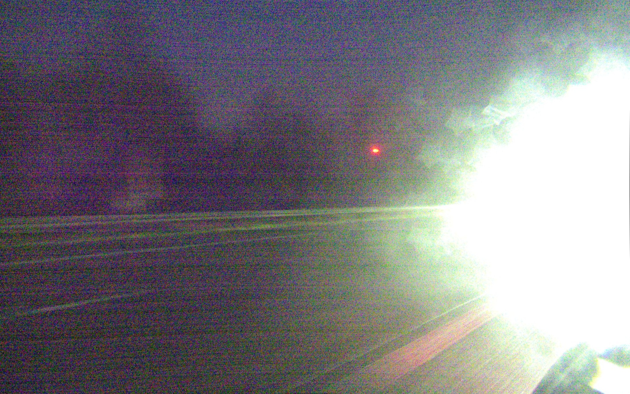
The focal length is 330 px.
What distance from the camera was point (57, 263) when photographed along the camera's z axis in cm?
681

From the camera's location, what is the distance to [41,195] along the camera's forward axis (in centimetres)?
1538

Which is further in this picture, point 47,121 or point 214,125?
point 214,125

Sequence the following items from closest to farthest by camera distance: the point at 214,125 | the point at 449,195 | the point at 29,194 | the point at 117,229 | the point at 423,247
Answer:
1. the point at 423,247
2. the point at 117,229
3. the point at 29,194
4. the point at 214,125
5. the point at 449,195

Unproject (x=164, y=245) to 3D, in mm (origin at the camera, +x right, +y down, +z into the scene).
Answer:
(-4129, 1427, 9189)

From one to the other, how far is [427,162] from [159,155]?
34.4m

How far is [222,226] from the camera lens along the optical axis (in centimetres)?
1408

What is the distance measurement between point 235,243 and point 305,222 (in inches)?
269

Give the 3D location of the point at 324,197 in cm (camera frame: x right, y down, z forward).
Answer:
(107, 36, 2657)

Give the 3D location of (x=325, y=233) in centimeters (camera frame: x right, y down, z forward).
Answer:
(55, 144, 1213)

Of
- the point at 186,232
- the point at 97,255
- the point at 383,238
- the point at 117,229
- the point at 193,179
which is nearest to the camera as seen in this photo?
the point at 97,255

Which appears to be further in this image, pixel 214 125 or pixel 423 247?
pixel 214 125

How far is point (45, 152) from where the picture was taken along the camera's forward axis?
50.5 feet

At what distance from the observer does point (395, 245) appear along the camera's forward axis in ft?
31.0

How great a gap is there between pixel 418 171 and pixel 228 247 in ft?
115

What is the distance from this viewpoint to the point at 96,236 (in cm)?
1050

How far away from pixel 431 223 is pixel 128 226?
14.2 m

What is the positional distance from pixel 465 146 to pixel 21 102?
4934 centimetres

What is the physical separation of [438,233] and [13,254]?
12679mm

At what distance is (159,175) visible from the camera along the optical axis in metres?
20.5

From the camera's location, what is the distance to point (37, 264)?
666cm

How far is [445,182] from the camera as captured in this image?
37.1m

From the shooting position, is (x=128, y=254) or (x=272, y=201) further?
(x=272, y=201)
